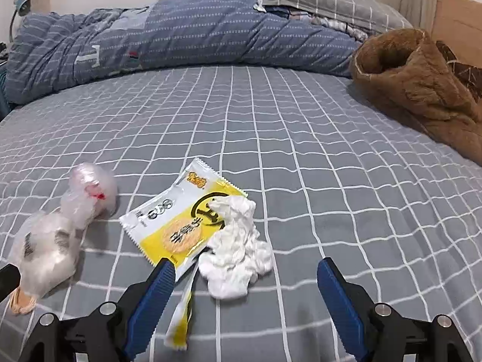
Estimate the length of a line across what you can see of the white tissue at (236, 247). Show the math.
Real size ≈ 4.9 cm
Edge pixels: (208, 247), (271, 247)
Size in pixels = 271 - 208 = 63 px
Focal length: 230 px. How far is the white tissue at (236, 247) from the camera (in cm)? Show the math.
Depth = focal length * real size / size in pixels = 230 * 4.9 / 63 = 17.9 cm
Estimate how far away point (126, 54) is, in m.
0.591
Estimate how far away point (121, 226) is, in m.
0.216
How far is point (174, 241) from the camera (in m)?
0.197
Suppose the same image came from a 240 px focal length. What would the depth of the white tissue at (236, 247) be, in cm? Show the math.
Depth = focal length * real size / size in pixels = 240 * 4.9 / 63 = 18.7 cm
